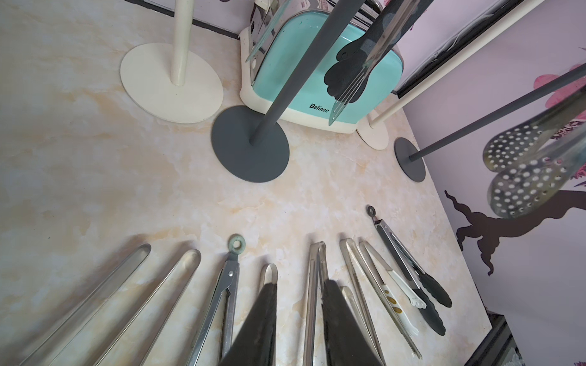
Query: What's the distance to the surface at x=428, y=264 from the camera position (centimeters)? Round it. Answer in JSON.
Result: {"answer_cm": 51}
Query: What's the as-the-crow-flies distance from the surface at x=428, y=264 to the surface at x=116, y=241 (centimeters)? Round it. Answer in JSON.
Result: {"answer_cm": 61}
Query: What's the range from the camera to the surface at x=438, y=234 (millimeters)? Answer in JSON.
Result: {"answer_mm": 583}
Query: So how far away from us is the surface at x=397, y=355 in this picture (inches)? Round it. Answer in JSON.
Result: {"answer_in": 15}
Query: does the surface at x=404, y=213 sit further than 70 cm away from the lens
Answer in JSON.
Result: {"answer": false}
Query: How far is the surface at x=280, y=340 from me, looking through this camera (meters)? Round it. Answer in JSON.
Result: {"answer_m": 0.29}
